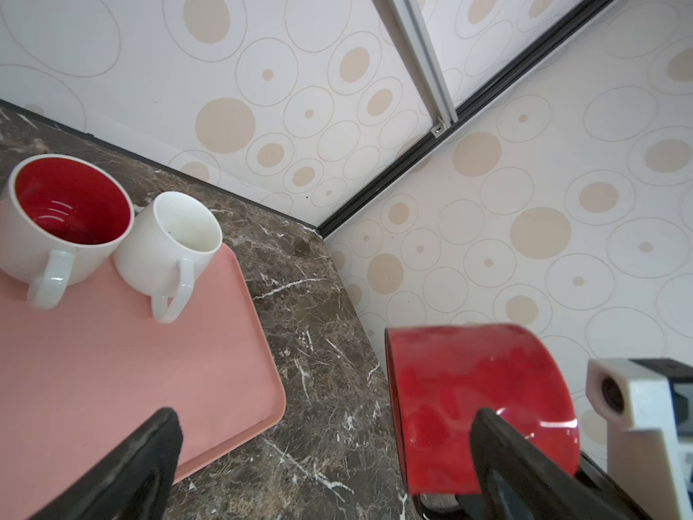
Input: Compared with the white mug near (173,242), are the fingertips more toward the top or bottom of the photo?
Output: Bottom
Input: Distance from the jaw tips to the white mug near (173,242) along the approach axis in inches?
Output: 8.2
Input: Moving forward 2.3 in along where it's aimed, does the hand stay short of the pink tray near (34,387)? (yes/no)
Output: Yes
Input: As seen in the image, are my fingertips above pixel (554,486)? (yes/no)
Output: Yes
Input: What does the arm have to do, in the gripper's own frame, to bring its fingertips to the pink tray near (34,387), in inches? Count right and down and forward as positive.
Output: (-8.8, 3.8, 4.0)
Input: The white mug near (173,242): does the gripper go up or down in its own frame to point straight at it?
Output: down
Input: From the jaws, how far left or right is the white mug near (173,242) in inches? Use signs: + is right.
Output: -5.8
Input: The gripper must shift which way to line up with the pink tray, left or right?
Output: left
